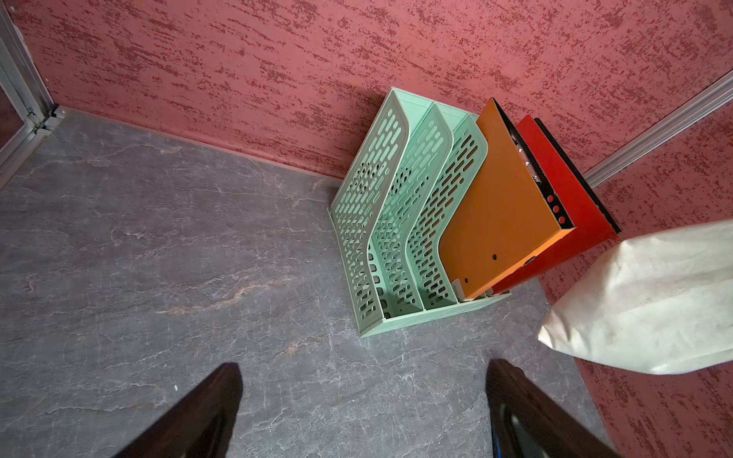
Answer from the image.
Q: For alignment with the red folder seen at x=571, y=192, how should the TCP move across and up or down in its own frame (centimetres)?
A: right by 31.5 centimetres; down by 4.3 centimetres
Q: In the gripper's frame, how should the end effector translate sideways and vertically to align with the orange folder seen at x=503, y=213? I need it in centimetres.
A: right by 20.2 centimetres; down by 6.3 centimetres
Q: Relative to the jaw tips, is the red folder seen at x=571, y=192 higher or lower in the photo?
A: higher
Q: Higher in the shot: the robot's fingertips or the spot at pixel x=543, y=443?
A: the robot's fingertips
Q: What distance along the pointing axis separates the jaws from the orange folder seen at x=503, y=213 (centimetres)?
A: 27.8 centimetres
